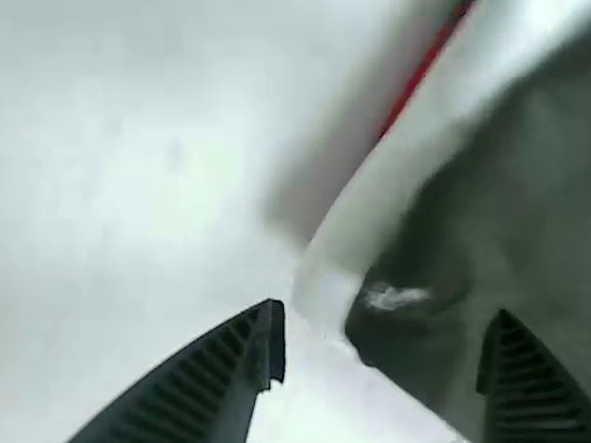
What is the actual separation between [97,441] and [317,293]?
0.274 ft

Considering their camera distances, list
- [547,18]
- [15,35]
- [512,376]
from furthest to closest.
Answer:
[15,35] > [547,18] > [512,376]

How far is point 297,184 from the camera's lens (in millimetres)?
189

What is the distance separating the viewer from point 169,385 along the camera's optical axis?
101 millimetres

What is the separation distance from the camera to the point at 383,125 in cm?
18.3

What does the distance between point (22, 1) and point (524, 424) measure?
0.174 meters

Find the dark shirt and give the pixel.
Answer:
[557, 188]

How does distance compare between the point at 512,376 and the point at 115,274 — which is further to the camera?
the point at 115,274

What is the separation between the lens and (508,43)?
0.482 ft

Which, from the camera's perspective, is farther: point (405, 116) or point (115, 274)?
point (115, 274)

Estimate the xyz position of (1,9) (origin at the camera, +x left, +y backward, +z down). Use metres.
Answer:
(0.087, -0.174, -0.063)

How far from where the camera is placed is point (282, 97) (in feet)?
0.596

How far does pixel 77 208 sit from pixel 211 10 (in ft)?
0.254

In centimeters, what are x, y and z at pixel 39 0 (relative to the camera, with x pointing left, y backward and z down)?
(7.5, -17.4, -6.5)

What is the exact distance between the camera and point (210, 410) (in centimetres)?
9.6

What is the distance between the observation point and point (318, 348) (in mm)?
208

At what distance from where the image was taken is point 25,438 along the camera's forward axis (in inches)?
8.58

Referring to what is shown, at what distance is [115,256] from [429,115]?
0.114m
